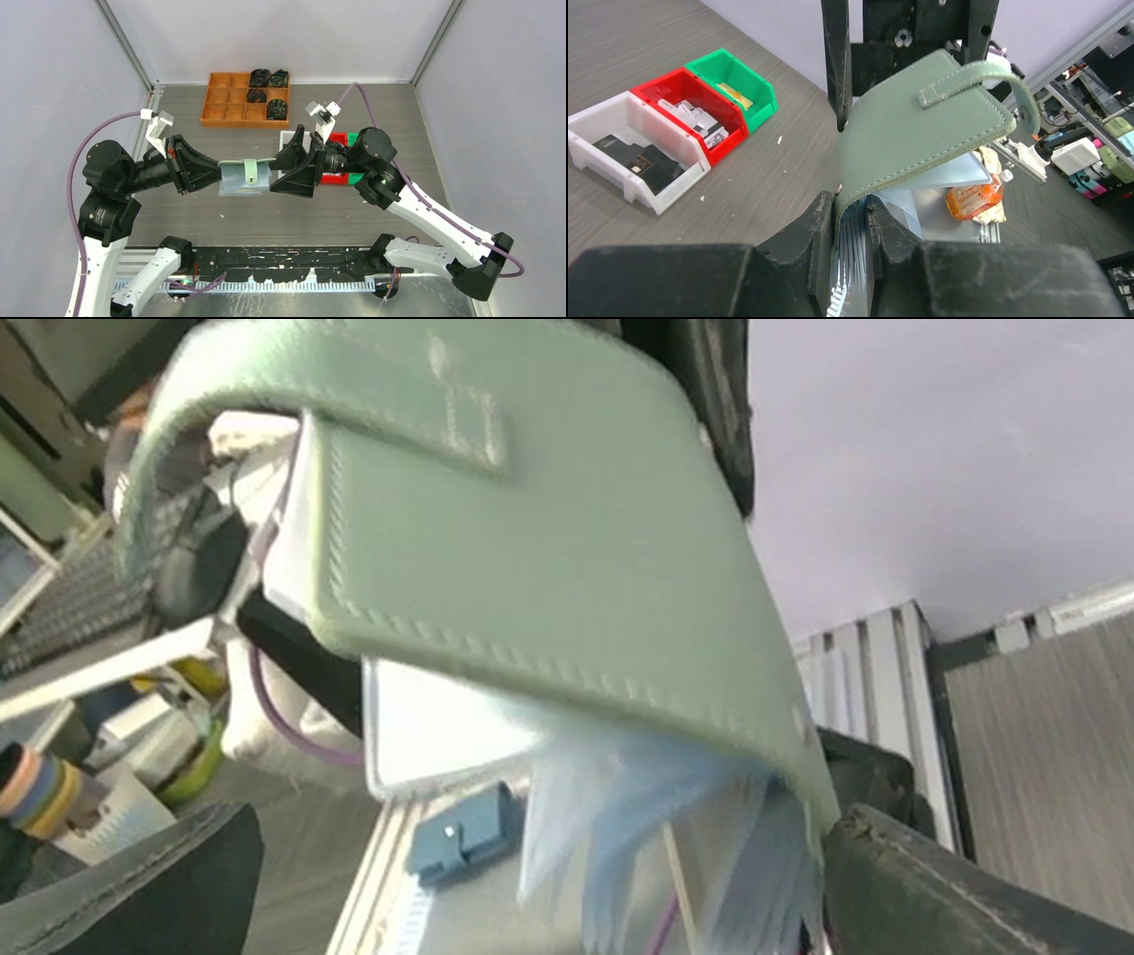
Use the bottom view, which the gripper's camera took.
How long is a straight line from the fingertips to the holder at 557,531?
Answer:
4.4 cm
